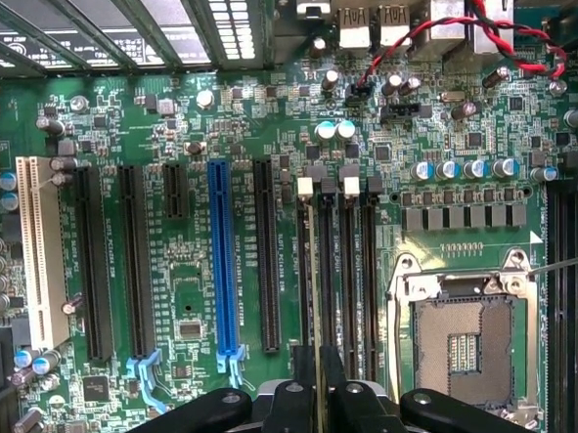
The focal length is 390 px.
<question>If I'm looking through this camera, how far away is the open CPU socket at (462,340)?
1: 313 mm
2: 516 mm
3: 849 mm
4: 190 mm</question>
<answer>4: 190 mm</answer>
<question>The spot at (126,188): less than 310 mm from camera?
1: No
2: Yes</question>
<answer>2: Yes</answer>
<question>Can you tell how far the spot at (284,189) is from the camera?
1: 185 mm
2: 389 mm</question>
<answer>1: 185 mm</answer>
